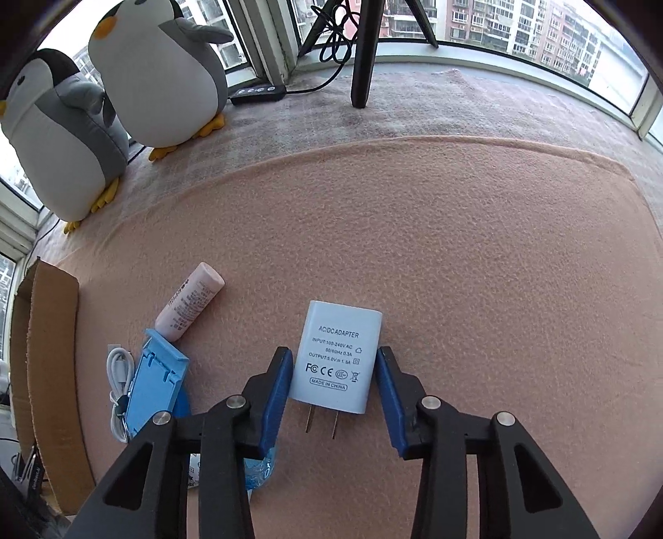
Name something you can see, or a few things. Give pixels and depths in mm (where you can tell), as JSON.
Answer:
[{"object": "pink blanket", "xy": [456, 249], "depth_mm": 138}, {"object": "coiled white cable", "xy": [118, 373]}, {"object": "cardboard box", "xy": [46, 353]}, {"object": "black tripod leg", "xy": [363, 54]}, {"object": "small pink tube", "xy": [191, 307], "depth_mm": 132}]

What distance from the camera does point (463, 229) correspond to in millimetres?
141

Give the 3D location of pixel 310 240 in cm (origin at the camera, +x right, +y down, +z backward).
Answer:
(-1.3, -2.8, -15.2)

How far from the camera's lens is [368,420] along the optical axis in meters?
0.116

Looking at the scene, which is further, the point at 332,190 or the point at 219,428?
the point at 332,190

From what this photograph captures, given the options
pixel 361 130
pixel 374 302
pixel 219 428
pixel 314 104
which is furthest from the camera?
pixel 314 104

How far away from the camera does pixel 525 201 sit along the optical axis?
5.58 inches

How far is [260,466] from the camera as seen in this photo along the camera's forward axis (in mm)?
103

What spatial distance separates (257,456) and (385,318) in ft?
0.301

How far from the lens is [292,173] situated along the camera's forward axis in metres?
0.172

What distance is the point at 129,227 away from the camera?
188 millimetres

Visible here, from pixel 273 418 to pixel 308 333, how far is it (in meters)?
0.044

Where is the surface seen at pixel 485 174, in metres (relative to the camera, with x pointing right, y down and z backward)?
(0.114, -0.085, -0.153)

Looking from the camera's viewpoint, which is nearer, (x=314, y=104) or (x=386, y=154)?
(x=386, y=154)

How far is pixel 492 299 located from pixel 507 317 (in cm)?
1.4

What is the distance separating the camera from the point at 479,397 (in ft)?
0.362

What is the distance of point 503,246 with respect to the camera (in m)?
0.134
